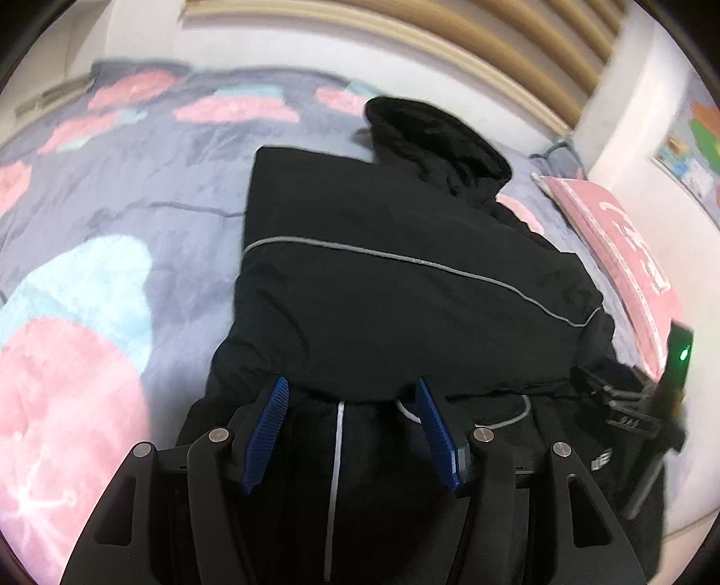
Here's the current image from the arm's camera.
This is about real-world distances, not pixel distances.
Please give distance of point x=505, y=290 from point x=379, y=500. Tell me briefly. As the crow flies, point x=505, y=290 to point x=379, y=500 is 0.162 m.
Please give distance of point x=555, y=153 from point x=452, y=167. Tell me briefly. As the crow flies, point x=555, y=153 to point x=452, y=167 is 0.727 m.
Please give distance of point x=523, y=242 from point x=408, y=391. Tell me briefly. As the crow flies, point x=523, y=242 to point x=408, y=391 is 0.211 m.
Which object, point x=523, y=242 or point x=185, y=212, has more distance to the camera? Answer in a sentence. Given point x=523, y=242 and point x=185, y=212, the farther one from the lens is point x=523, y=242.
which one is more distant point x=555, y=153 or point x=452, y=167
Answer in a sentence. Of the two, point x=555, y=153 and point x=452, y=167, the farther is point x=555, y=153.
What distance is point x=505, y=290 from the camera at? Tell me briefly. Point x=505, y=290 sits 0.184 m from the camera.
